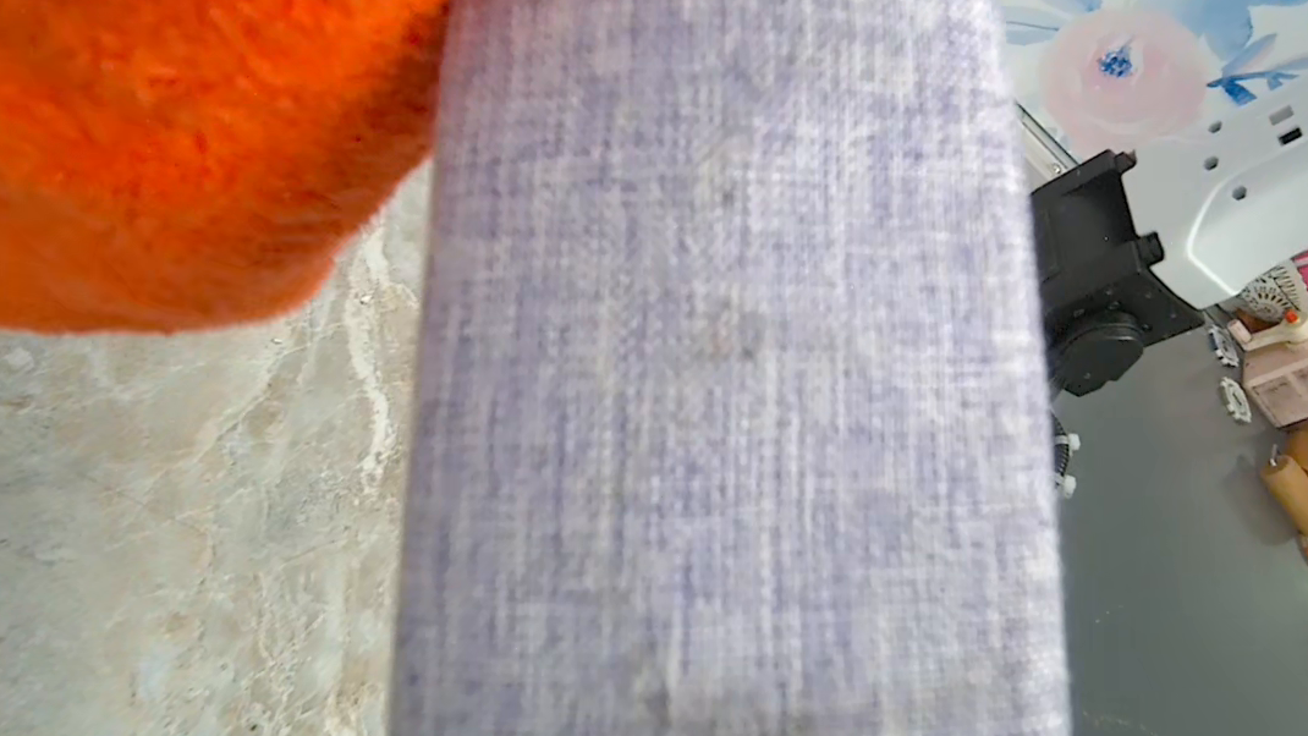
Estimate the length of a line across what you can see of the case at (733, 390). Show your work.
True size ≈ 5.4 cm
Opposite edges: (418, 390), (1047, 390)
Apparent size = 1047 − 418 = 629 px
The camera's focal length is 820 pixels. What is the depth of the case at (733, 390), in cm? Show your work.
Distance = focal length × true size / apparent size = 820 × 5.4 / 629 = 7.0 cm
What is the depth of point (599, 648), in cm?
6.4
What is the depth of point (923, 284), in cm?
7.2
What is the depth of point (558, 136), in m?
0.071
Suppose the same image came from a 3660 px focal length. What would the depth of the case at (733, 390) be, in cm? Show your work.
Distance = focal length × true size / apparent size = 3660 × 5.4 / 629 = 31.4 cm
